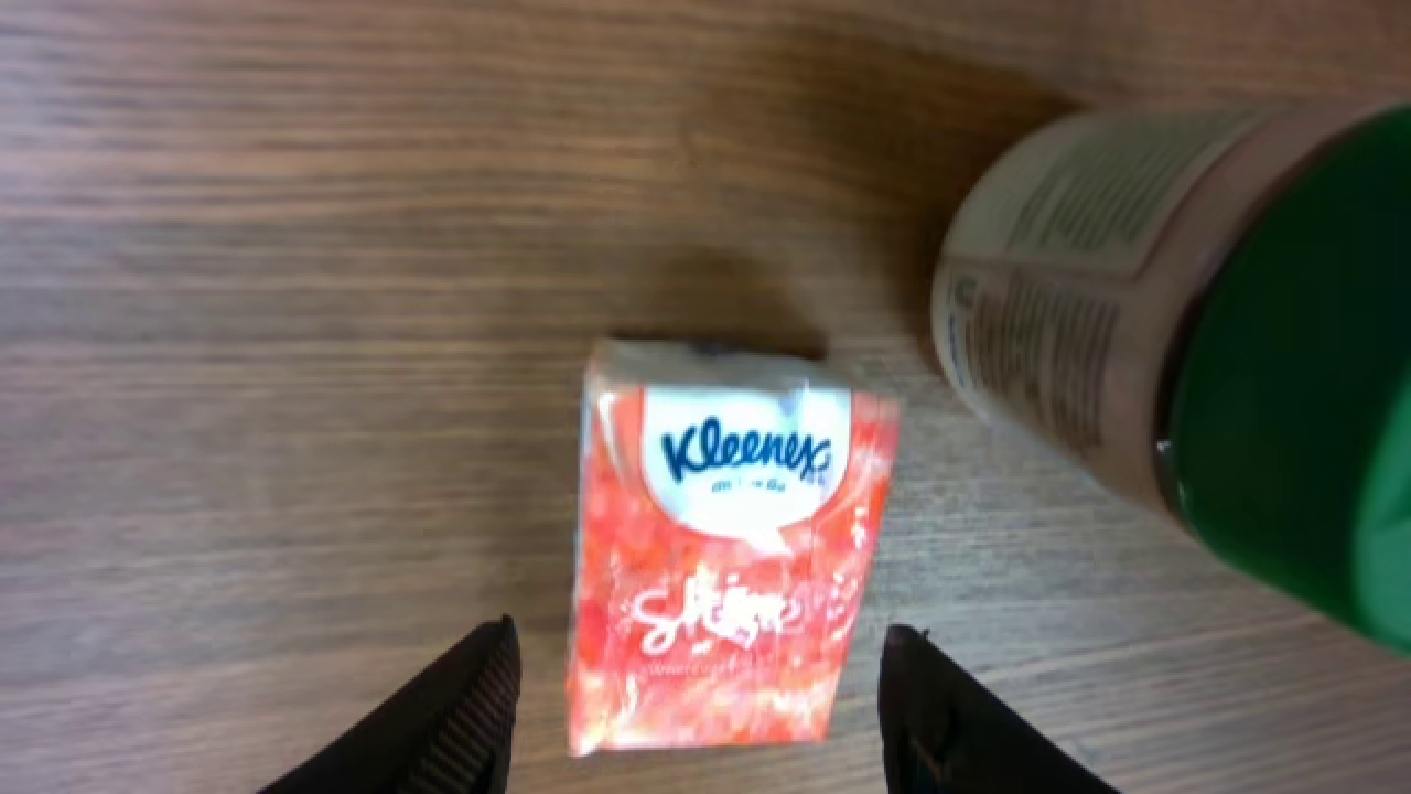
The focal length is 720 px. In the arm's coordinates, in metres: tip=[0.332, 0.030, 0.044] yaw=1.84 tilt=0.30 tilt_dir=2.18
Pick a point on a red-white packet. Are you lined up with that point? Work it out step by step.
Red-white packet: at (737, 442)
Where the gripper would land: (659, 567)
Offset right in the picture ≈ 0.012 m
Offset up in the picture ≈ 0.021 m
Picture right, in the arm's axes = (cos(yaw), sin(yaw)) = (cos(1.84), sin(1.84)) = (-0.266, 0.964)
Picture up, in the arm's axes = (-sin(yaw), cos(yaw)) = (-0.964, -0.266)
Move = offset right × picture right + offset up × picture up = 0.012 × (-0.266, 0.964) + 0.021 × (-0.964, -0.266) = (-0.023, 0.006) m
Goal = tip + move = (0.332, 0.030) + (-0.023, 0.006) = (0.309, 0.036) m
Length of the move = √((-0.023)² + 0.006²) = 0.024 m
Lined up (within 0.02 m)? 0.024 ≥ 0.02, so no
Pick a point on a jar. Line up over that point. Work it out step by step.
Jar: at (1173, 294)
Where the gripper would land: (659, 567)
Offset right in the picture ≈ 0.058 m
Offset up in the picture ≈ 0.048 m
Picture right, in the arm's axes = (cos(yaw), sin(yaw)) = (cos(1.84), sin(1.84)) = (-0.266, 0.964)
Picture up, in the arm's axes = (-sin(yaw), cos(yaw)) = (-0.964, -0.266)
Move = offset right × picture right + offset up × picture up = 0.058 × (-0.266, 0.964) + 0.048 × (-0.964, -0.266) = (-0.062, 0.043) m
Goal = tip + move = (0.332, 0.030) + (-0.062, 0.043) = (0.270, 0.073) m
Length of the move = √((-0.062)² + 0.043²) = 0.075 m
Lined up before the move (within 0.02 m)? 0.075 ≥ 0.02, so no
